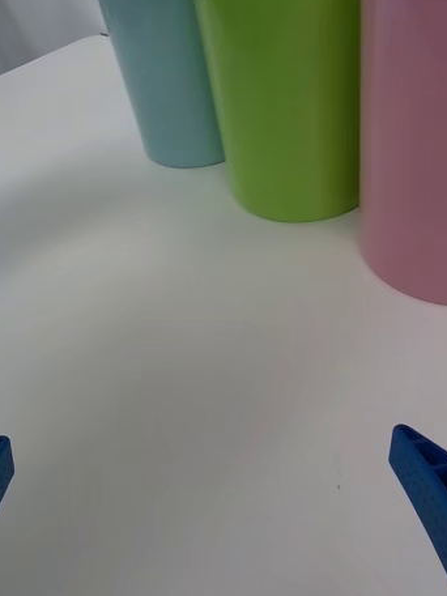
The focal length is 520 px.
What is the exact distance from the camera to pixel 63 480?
0.33m

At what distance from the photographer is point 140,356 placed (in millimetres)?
400

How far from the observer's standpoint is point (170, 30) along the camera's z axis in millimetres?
480

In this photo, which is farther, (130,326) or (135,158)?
(135,158)

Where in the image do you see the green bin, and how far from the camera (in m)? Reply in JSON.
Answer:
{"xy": [290, 62], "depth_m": 0.385}

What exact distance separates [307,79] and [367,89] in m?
0.06

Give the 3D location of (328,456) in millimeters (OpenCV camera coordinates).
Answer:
(65, 98, 320)

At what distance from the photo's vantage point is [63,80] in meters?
0.86

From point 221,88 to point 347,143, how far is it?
0.384ft

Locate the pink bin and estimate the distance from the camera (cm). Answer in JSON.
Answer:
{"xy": [446, 115], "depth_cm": 30.0}

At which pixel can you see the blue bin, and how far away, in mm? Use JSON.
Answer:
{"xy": [171, 35], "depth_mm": 484}

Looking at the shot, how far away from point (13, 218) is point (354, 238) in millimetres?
365

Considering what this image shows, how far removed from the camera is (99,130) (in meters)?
0.70

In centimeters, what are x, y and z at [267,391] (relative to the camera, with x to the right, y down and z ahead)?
(3.0, 6.5, 36.1)

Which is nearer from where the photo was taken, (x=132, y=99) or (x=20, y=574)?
(x=20, y=574)

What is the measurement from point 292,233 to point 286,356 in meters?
0.15

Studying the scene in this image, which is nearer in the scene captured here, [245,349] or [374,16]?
[374,16]

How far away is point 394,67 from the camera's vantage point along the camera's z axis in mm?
307

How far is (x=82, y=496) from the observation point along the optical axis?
32.2cm

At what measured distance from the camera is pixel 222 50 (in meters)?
0.41
